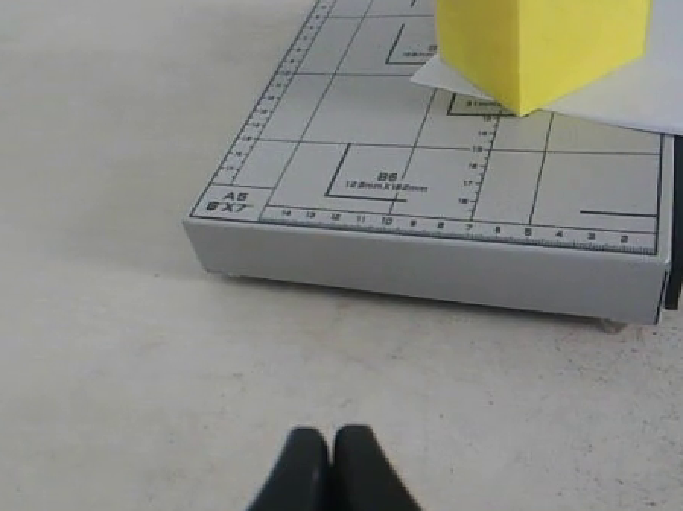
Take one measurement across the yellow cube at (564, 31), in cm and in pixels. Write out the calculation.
Real span ≈ 8.3 cm
Opposite edges: (437, 31), (647, 31)
Span in the image = 647 - 437 = 210 px
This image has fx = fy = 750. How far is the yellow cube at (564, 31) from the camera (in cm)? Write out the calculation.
Depth = focal length * real span / span in the image = 750 * 8.3 / 210 = 29.6 cm
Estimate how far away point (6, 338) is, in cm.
32.8
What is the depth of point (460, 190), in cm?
27.8
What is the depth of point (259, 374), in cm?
28.6
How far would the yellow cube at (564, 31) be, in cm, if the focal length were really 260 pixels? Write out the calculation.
Depth = focal length * real span / span in the image = 260 * 8.3 / 210 = 10.3 cm
